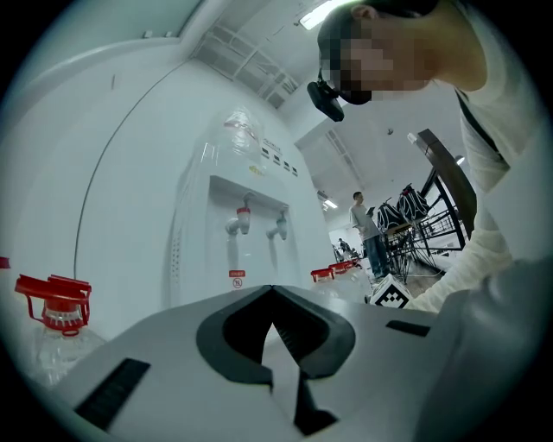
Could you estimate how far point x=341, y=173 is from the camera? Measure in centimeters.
Looks like 449 centimeters.

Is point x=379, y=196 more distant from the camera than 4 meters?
yes

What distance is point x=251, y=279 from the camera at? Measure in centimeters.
I'd say 25 centimeters.

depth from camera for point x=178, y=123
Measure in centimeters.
Somewhere near 52 centimeters.

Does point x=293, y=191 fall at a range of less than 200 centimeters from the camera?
yes

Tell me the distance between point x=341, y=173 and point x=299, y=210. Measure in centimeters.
approx 443 centimeters

